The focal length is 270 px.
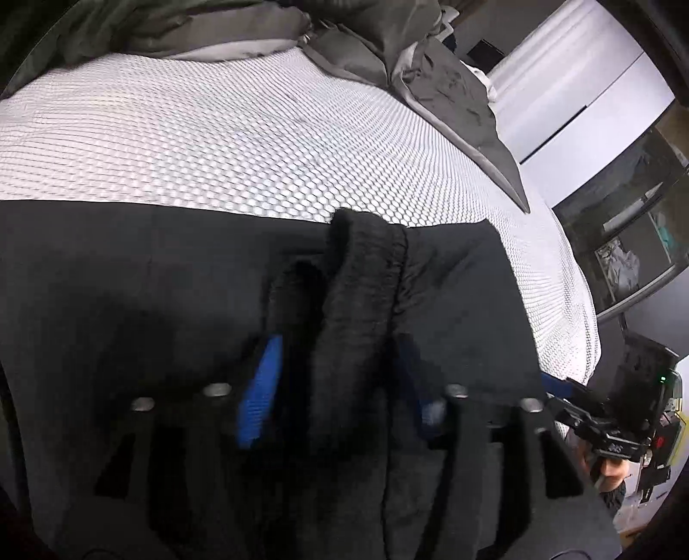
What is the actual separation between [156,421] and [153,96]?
1.121 feet

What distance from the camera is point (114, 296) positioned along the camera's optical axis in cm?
11.4

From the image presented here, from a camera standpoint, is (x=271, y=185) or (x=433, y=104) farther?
(x=433, y=104)

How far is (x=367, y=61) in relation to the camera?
0.440 m

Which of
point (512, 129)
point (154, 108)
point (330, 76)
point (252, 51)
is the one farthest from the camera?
point (512, 129)

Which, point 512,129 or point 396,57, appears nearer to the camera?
point 396,57

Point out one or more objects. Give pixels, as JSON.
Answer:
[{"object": "black pants", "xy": [361, 275]}, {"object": "cloth", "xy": [129, 293]}]

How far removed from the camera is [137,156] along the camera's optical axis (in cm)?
16.8

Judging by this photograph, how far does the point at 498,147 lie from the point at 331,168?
68.3 centimetres

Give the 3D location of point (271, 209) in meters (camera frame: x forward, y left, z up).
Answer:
(0.217, 0.057, 0.054)

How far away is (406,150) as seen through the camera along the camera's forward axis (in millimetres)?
406

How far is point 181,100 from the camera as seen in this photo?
22.1 centimetres

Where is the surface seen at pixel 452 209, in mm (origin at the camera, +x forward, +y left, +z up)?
(391, -182, 102)

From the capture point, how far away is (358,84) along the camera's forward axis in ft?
1.530

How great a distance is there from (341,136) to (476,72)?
1.581m

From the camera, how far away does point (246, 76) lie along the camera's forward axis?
0.304 m

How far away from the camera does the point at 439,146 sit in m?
0.498

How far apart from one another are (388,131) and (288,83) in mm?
189
